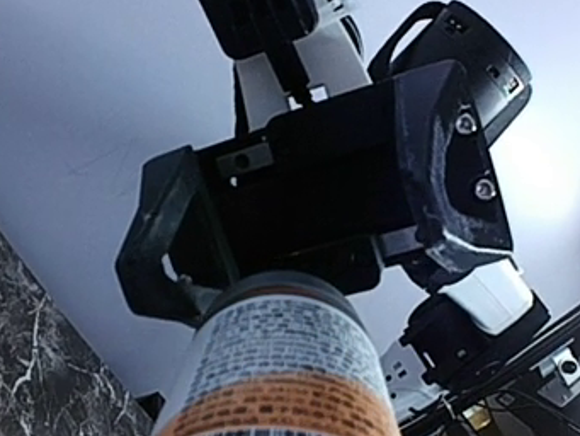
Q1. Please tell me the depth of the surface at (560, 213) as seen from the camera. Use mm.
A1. It's about 839 mm away.

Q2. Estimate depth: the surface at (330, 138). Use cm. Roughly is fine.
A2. Somewhere near 20 cm.

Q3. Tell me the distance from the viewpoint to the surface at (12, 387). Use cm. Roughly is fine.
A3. Roughly 47 cm from the viewpoint.

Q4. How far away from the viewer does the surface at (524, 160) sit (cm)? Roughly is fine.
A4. 80 cm or so.

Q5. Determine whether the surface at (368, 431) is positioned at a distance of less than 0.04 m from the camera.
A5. no

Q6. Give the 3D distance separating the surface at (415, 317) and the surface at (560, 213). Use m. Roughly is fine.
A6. Best guess: 0.42 m.

